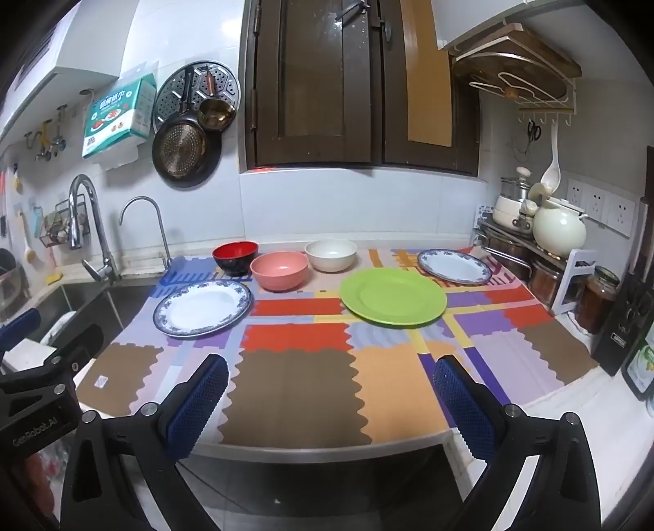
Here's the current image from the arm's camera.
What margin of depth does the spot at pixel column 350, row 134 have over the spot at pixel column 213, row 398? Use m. around 0.454 metres
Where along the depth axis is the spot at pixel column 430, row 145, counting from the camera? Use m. around 0.637 metres
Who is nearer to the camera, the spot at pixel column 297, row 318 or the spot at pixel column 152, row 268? the spot at pixel column 297, row 318
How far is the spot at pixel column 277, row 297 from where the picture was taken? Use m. around 0.495 metres
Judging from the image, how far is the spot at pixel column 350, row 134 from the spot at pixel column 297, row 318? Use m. around 0.448 metres
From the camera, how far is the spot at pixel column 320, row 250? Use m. around 0.637 metres
